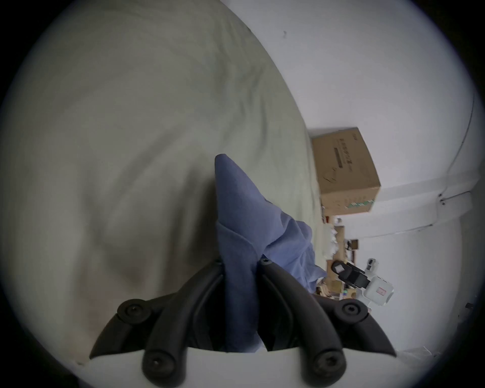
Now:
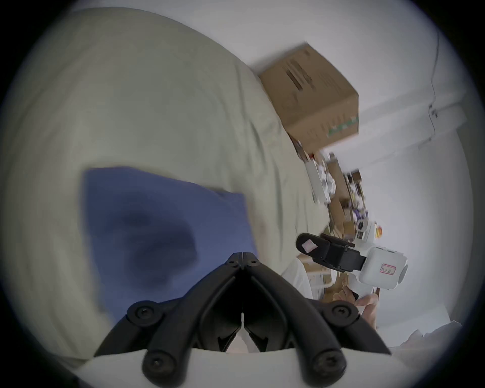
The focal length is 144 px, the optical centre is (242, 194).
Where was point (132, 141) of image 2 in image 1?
[287, 195]
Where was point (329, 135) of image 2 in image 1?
[347, 207]
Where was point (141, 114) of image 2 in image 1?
[288, 176]
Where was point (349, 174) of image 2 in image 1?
[349, 241]
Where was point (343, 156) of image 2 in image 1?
[348, 224]
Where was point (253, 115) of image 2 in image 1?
[310, 183]
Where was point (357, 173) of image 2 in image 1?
[355, 242]
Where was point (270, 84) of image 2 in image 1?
[318, 152]
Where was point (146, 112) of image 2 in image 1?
[288, 174]
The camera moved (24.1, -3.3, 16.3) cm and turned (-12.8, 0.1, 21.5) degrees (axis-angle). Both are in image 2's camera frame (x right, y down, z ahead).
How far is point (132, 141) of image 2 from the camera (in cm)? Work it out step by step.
Same point in image 1: (287, 195)
Lens distortion: too large to triangulate
Estimated depth ≈ 15.5 cm
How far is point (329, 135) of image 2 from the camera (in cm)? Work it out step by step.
Same point in image 1: (347, 207)
Lens distortion: too large to triangulate
Estimated depth ≈ 86.2 cm
